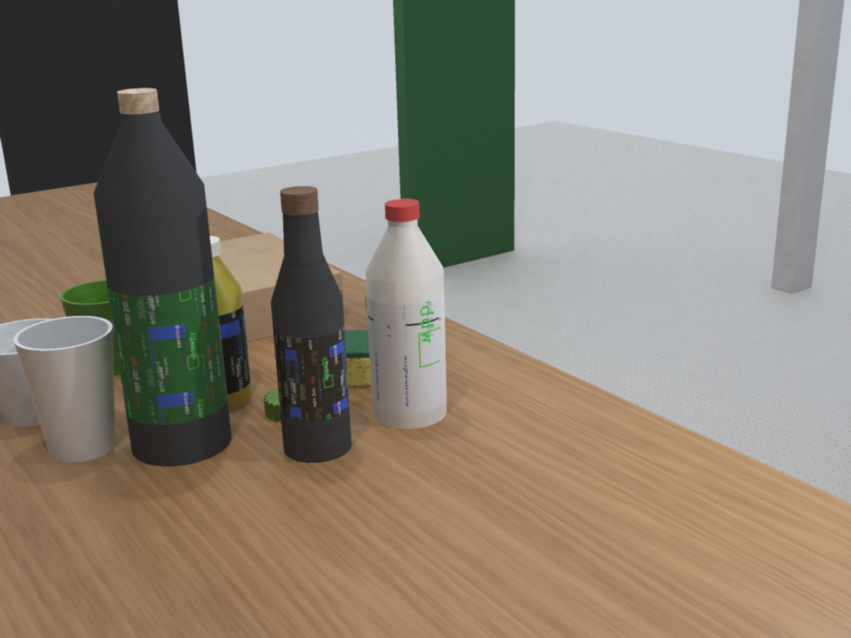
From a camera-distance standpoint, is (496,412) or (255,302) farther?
(255,302)

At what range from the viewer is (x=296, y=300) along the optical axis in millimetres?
808

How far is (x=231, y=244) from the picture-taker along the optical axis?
1278 millimetres

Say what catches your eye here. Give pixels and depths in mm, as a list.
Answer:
- bottle (309, 338): 817 mm

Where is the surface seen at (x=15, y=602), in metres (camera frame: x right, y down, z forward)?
(-0.280, 0.194, 0.684)

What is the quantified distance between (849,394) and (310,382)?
2.391 meters

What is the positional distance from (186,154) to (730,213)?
111.33 inches

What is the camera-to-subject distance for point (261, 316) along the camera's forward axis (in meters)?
1.122

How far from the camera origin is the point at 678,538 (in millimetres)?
734

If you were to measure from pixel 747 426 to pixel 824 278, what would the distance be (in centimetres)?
136.7

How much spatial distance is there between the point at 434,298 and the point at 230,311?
0.198 meters

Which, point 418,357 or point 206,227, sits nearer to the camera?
point 206,227

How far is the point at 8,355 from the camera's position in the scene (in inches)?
35.36

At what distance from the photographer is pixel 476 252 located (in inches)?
161.90

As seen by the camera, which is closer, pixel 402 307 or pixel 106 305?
pixel 402 307

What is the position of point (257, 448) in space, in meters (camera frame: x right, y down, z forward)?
(-0.149, 0.114, 0.885)

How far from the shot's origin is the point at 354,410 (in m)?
0.952

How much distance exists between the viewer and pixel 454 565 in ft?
2.331
